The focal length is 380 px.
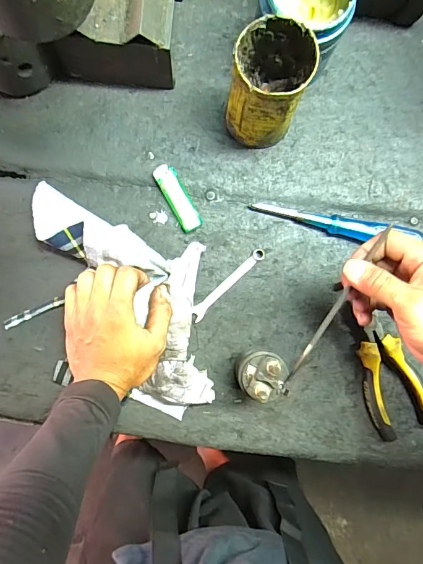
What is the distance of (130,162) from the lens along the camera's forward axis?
1.440ft

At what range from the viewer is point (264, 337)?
0.439 meters

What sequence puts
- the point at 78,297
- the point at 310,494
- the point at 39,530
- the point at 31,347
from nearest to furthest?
1. the point at 39,530
2. the point at 78,297
3. the point at 31,347
4. the point at 310,494

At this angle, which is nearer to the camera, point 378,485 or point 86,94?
point 86,94

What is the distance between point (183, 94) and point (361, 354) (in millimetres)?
362

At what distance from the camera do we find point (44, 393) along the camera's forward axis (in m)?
0.426

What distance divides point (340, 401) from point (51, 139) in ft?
1.469

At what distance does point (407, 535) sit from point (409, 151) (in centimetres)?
136.0

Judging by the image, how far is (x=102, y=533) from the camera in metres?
0.537

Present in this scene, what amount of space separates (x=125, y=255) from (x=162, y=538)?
0.333m

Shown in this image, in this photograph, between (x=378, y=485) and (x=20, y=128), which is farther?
(x=378, y=485)

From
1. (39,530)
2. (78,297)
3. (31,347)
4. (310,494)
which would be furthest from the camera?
(310,494)

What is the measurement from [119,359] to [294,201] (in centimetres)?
26.4

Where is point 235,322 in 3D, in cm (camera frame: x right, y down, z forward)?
(2.8, 4.7, 43.8)

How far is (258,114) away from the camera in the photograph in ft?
1.229

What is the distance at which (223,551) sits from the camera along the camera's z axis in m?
0.408

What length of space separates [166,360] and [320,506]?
117.1 centimetres

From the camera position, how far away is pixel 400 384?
43.2 centimetres

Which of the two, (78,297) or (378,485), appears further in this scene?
(378,485)

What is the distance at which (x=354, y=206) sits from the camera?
1.466ft

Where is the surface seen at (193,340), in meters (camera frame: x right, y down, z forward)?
(-0.020, 0.067, 0.436)

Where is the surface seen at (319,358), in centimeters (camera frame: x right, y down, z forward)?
(12.4, 8.8, 43.6)

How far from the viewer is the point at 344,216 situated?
1.481 feet
